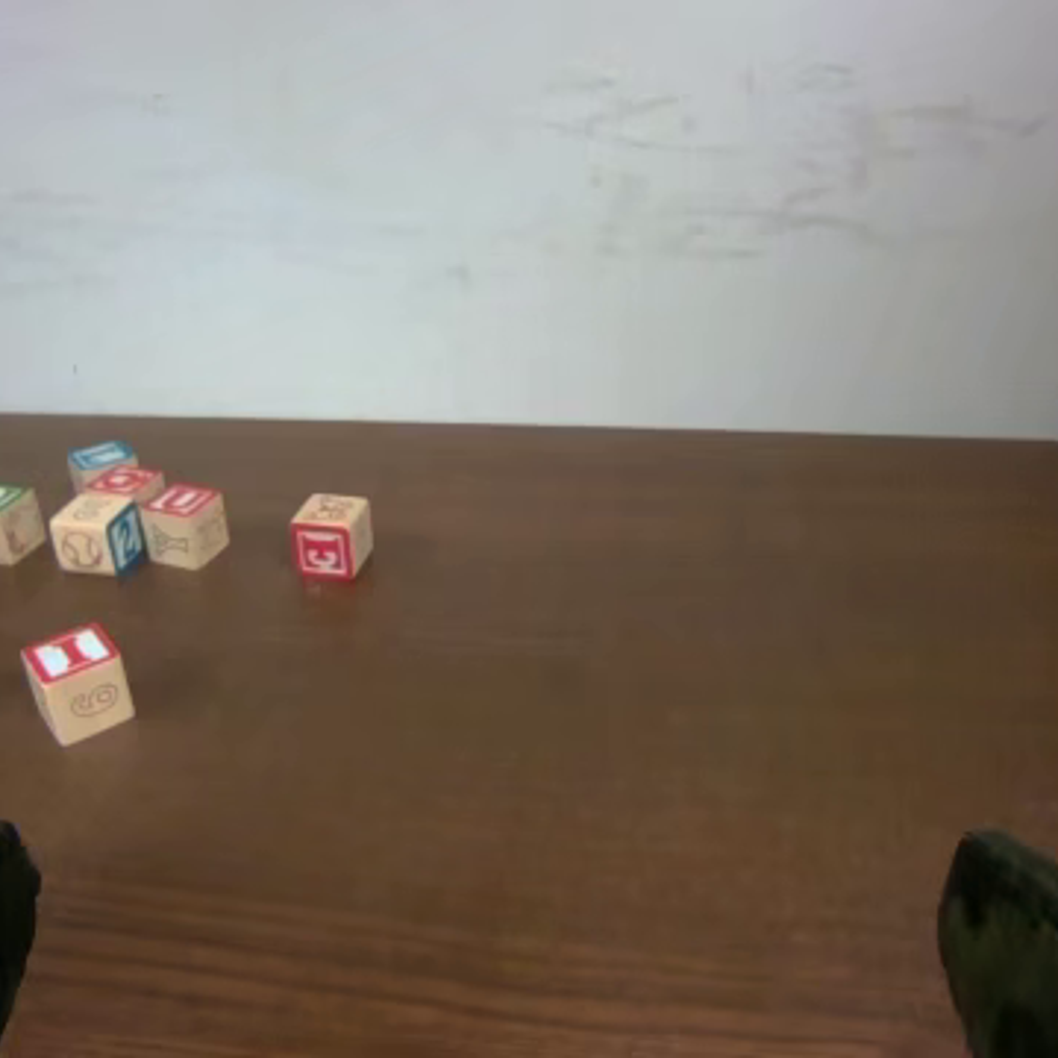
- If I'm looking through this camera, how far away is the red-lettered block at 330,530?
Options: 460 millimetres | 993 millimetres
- 460 millimetres
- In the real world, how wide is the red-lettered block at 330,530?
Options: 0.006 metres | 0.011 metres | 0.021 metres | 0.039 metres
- 0.039 metres
